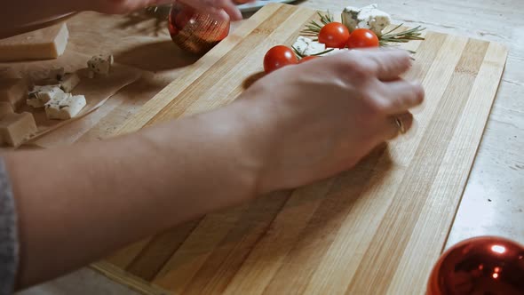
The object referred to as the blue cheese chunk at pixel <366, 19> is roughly 4.6 centimetres long.
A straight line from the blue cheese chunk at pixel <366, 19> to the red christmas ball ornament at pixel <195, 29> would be 16.1 centimetres long.
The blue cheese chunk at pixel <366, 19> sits 69.2 centimetres from the camera.
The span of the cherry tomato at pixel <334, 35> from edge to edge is 2.7 centimetres.
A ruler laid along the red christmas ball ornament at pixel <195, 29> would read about 5.4 centimetres.
